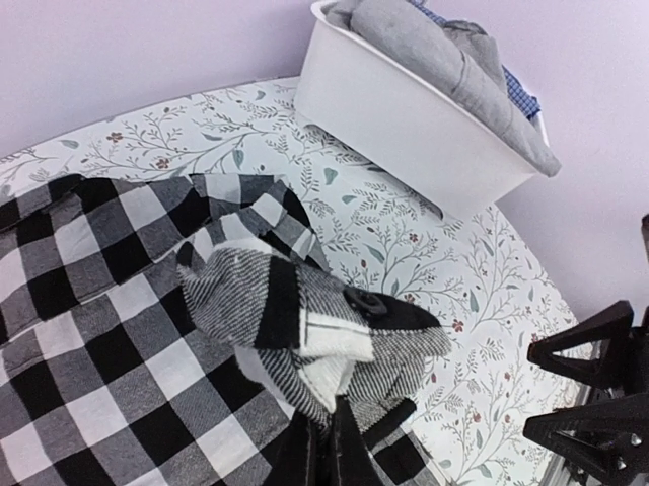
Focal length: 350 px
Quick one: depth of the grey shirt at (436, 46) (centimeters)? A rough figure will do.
30cm from the camera.
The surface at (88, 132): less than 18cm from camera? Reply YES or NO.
NO.
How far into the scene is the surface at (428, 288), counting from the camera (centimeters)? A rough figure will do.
The camera is 40cm from the surface at (428, 288).
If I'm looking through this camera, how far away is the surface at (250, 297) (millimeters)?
Roughly 71mm from the viewpoint.
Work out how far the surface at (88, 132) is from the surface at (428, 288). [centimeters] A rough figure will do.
I get 45cm.
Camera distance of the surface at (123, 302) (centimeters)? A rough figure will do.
The camera is 27cm from the surface at (123, 302).
